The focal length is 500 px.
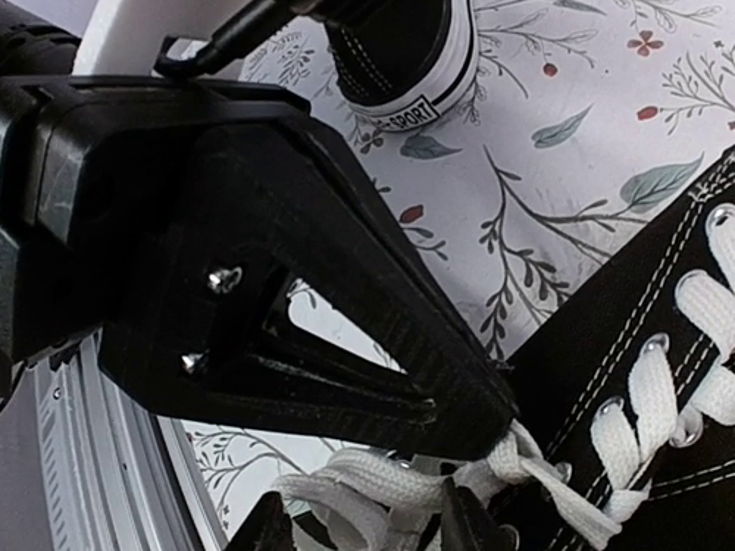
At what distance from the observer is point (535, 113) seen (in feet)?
0.60

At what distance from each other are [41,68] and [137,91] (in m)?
0.05

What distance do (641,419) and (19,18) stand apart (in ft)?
0.62

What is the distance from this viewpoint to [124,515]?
24.0cm

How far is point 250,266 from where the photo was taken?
3.71 inches

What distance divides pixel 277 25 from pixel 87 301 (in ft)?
0.21

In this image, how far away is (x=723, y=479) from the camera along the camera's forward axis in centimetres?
8.2

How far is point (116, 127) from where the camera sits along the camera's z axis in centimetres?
6.3

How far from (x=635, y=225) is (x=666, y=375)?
7.4 cm

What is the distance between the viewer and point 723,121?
133 millimetres

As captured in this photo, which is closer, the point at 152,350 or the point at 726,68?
the point at 152,350

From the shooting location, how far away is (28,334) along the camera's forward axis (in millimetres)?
74

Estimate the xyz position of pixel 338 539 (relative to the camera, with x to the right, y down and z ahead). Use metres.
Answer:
(-0.006, 0.060, 0.104)

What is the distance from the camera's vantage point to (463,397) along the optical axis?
0.309ft

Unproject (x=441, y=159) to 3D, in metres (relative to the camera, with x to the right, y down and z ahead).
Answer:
(0.031, -0.048, 0.203)

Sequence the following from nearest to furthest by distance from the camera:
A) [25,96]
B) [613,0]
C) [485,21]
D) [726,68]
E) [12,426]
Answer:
[25,96] → [726,68] → [613,0] → [485,21] → [12,426]

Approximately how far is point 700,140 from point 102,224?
17.0 cm

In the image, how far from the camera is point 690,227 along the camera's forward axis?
10.0cm

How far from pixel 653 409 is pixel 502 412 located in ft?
0.10

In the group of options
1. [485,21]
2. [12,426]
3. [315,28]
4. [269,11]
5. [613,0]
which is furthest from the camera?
[12,426]

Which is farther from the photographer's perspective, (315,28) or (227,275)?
(315,28)

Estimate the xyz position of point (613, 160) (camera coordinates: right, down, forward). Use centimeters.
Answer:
(8.5, -3.9, 15.5)
